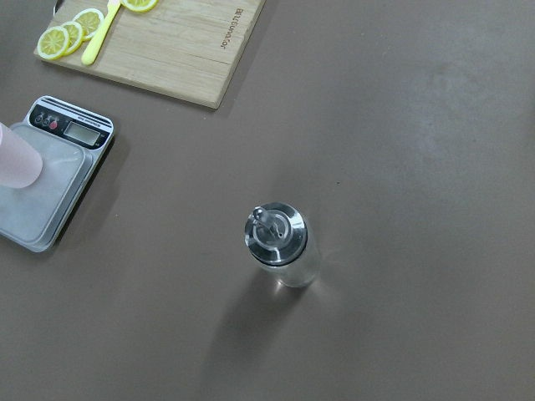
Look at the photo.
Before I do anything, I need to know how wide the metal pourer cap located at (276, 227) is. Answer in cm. 5.0 centimetres
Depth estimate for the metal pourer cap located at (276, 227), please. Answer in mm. 308 millimetres
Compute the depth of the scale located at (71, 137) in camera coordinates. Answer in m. 0.549 metres
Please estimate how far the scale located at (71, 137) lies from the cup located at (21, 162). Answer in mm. 84 millimetres
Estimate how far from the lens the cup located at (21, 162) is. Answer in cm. 48.3 centimetres
